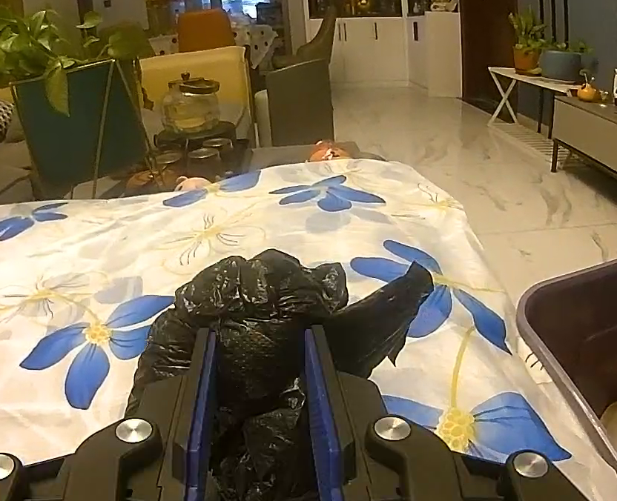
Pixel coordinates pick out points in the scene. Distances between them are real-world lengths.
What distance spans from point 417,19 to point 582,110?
293.8 centimetres

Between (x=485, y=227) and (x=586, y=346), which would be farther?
(x=485, y=227)

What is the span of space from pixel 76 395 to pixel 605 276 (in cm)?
34.9

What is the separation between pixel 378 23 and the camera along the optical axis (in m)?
4.339

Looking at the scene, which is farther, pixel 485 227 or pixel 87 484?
pixel 485 227

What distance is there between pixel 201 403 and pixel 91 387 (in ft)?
0.491

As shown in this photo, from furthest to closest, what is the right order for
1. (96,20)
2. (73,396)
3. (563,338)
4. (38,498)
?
(96,20)
(563,338)
(73,396)
(38,498)

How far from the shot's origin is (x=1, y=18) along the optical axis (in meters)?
0.430

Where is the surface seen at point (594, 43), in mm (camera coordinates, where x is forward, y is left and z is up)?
(1993, -1620, 1110)

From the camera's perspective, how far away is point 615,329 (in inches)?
12.06

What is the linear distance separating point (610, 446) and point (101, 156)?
597mm

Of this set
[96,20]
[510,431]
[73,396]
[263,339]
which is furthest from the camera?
[96,20]

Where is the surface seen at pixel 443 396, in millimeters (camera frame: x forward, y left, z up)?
(175, -56, -59)

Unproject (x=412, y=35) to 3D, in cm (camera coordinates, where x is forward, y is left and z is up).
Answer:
(428.3, -111.7, 218.3)

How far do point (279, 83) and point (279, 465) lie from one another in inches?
78.38

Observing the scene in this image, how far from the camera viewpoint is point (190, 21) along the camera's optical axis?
2731mm

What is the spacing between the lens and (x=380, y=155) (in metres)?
2.517

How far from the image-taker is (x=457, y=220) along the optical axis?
35.4 centimetres

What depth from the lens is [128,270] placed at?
12.34 inches

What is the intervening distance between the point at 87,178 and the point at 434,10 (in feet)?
13.953

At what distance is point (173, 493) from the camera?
64mm

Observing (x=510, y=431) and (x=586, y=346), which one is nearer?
(x=510, y=431)

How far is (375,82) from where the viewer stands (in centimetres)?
459.8
